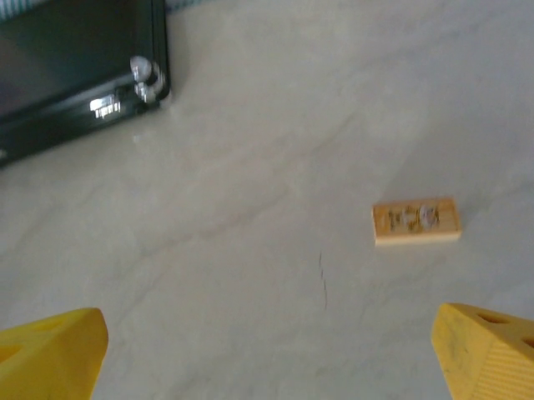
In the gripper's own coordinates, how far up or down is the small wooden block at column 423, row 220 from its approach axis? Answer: Down: 4.9 cm
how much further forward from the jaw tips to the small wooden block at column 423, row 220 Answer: 14.7 cm
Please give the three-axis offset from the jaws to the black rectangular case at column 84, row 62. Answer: Left: 19.7 cm, up: 5.2 cm and forward: 31.5 cm
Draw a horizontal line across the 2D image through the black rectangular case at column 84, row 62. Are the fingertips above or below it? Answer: Below
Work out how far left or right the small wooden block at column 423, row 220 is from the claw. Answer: Right: 11.9 cm
